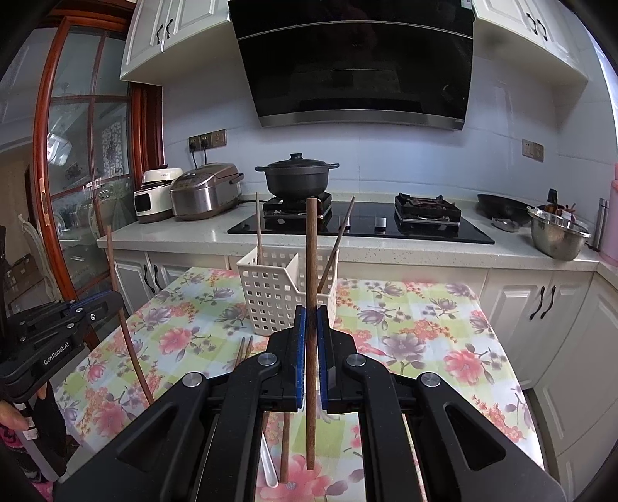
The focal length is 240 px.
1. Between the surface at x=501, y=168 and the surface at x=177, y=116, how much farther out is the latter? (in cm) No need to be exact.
24
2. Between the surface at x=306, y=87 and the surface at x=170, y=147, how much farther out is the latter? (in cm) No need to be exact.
39
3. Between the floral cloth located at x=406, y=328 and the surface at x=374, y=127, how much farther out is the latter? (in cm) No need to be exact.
52
